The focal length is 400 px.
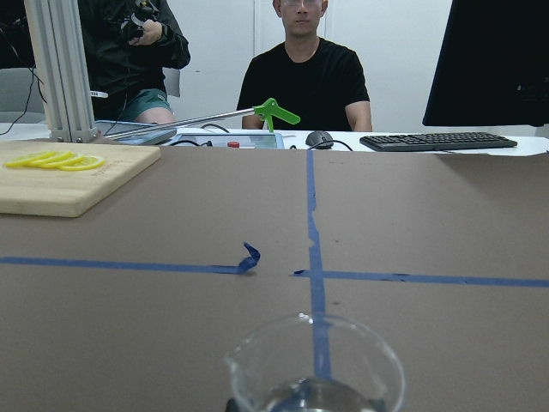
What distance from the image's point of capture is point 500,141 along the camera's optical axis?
3.861 ft

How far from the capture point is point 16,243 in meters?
0.350

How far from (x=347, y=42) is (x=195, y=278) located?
240.1 cm

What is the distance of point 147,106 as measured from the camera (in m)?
1.586

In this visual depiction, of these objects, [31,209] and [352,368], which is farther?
[31,209]

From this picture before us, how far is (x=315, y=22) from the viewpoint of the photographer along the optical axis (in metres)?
1.455

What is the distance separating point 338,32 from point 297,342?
8.085 feet

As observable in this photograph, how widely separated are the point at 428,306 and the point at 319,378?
4.56 inches

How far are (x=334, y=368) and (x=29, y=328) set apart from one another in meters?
0.189

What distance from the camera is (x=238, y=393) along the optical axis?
0.666 ft

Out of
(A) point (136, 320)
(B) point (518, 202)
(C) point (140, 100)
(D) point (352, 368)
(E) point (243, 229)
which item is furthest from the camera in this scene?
(C) point (140, 100)

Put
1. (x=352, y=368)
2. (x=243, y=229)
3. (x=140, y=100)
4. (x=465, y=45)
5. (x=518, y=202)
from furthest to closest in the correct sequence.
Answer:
(x=140, y=100)
(x=465, y=45)
(x=518, y=202)
(x=243, y=229)
(x=352, y=368)

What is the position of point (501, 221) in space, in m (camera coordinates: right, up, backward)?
(0.236, -0.018, -0.414)

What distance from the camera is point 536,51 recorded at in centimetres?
70.4

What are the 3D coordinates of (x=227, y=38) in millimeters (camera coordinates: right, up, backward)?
(-290, 1011, -2408)

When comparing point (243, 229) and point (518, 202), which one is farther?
point (518, 202)

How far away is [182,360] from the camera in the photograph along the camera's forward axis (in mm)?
225

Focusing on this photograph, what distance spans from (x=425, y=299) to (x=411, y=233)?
0.113 metres

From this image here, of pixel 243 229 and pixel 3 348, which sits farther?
pixel 243 229

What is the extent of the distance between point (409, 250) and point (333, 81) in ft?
4.155

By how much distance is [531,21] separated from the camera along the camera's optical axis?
0.673m

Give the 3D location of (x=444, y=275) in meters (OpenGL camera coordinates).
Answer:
(0.134, -0.056, -0.315)

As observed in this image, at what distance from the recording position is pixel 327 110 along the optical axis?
1.535 meters
